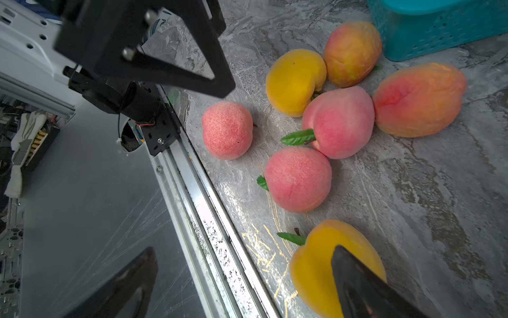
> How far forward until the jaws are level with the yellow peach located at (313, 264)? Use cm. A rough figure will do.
Approx. 4 cm
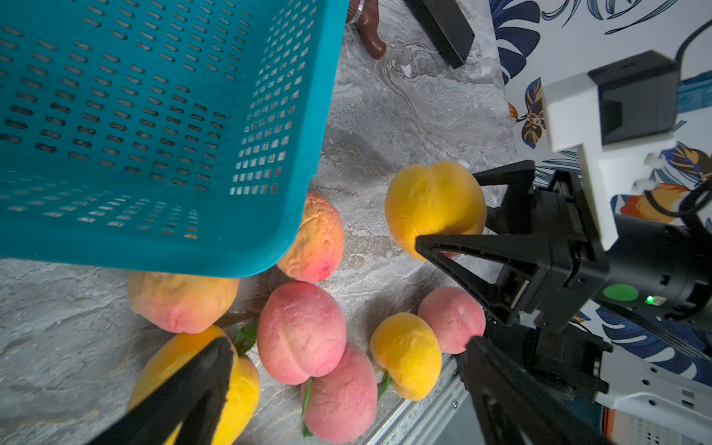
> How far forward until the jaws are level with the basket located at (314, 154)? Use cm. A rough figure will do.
Approx. 10 cm
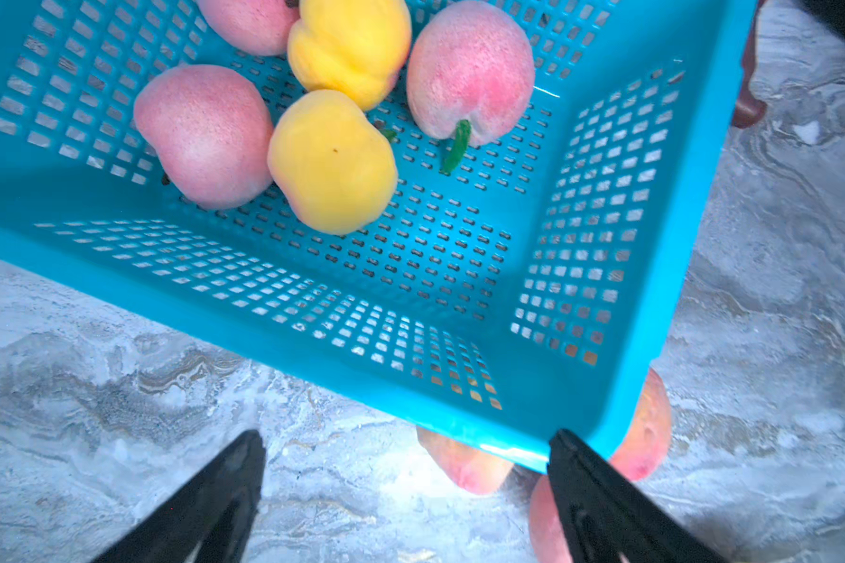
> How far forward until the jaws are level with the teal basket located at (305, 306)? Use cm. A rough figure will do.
Approx. 9 cm
